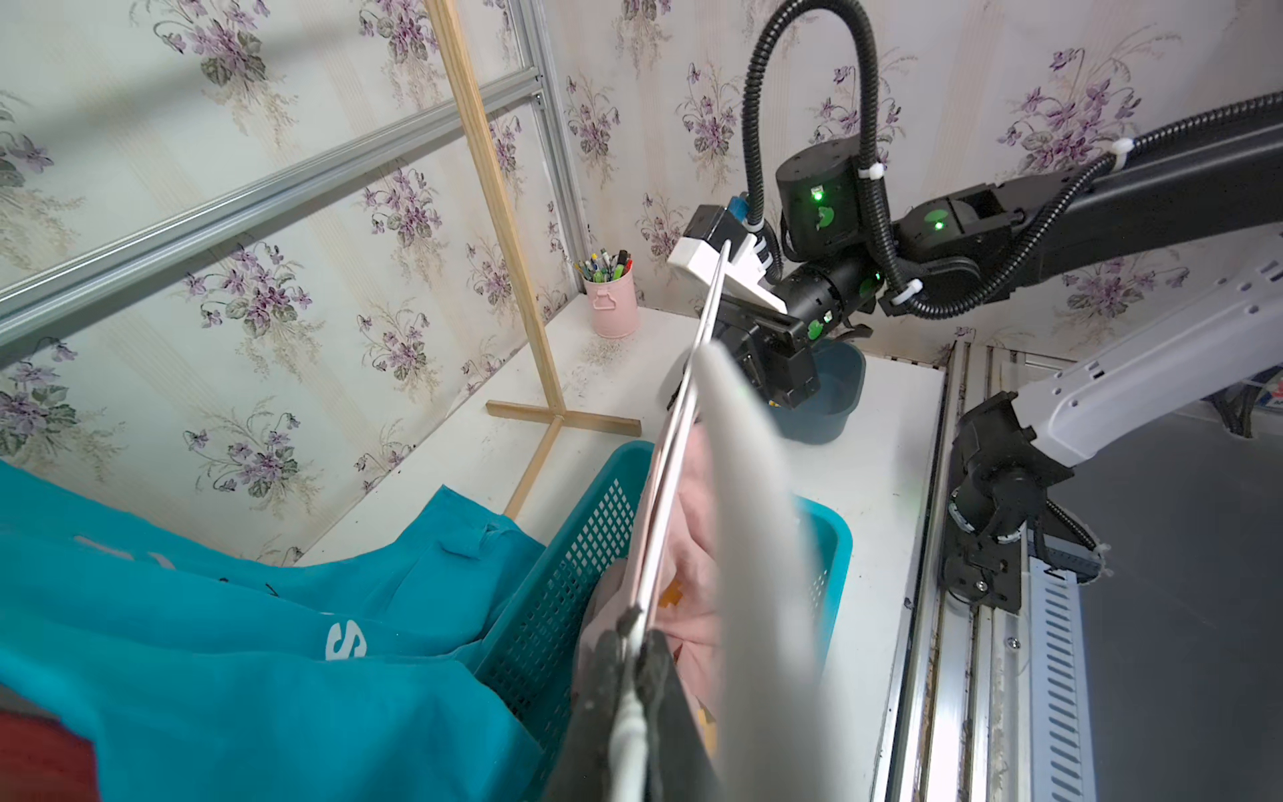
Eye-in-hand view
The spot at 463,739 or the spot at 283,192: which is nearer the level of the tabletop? The spot at 463,739.
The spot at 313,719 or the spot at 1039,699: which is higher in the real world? The spot at 313,719.
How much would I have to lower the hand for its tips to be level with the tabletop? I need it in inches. 16.0 inches.
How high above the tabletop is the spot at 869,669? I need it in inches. 0.0 inches.
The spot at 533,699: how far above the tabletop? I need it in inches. 0.7 inches.
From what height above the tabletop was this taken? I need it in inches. 19.9 inches.
